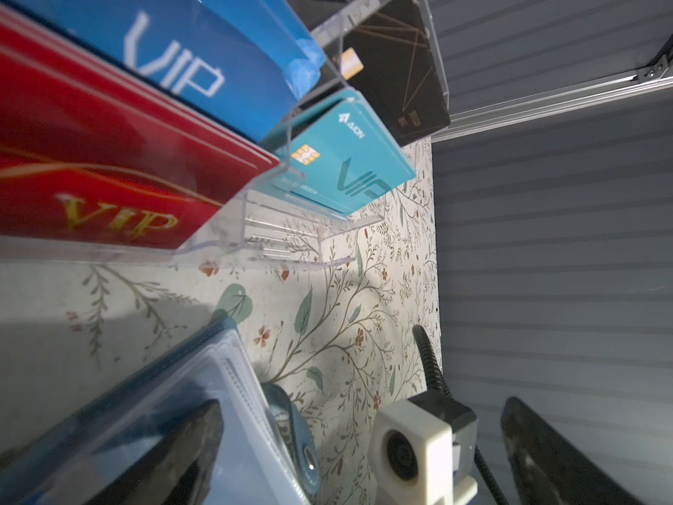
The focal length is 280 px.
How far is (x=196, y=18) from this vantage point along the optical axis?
65 millimetres

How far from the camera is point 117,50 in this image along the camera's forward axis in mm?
64

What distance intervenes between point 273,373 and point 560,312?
0.634 m

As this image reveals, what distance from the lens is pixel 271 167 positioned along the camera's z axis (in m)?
0.096

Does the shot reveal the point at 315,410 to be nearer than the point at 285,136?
No

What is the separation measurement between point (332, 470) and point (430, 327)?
1.196ft

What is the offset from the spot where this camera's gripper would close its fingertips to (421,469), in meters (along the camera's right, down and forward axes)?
(0.029, 0.034, 0.022)

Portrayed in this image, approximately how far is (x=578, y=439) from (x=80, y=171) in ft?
2.586

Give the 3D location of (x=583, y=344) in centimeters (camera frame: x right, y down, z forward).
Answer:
(49.6, 17.3, 52.6)

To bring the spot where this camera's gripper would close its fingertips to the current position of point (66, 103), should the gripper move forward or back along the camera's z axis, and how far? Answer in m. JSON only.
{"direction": "back", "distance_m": 0.036}

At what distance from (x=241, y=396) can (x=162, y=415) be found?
2.7cm

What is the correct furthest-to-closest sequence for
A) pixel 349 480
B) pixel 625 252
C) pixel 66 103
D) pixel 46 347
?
pixel 625 252
pixel 349 480
pixel 46 347
pixel 66 103

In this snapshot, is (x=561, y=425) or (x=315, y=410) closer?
(x=315, y=410)

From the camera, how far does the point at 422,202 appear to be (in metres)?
0.537

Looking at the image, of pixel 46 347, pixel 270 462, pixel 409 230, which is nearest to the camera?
pixel 46 347

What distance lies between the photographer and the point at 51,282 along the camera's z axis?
0.090 meters

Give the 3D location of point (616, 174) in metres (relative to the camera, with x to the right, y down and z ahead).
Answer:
(0.561, -0.147, 0.519)

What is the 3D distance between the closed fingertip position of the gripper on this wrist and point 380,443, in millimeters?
54

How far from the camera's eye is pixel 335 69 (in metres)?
0.092

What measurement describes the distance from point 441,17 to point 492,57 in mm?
136

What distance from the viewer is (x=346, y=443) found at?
9.09 inches

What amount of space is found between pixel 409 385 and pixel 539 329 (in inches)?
14.73

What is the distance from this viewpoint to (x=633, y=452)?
0.477 metres

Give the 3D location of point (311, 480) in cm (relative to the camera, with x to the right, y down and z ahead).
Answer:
(-1.1, 9.4, 12.6)

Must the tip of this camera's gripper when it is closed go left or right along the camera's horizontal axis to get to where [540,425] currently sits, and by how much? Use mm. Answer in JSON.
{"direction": "right", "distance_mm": 50}

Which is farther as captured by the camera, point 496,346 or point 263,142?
point 496,346

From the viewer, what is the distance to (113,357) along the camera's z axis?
102mm
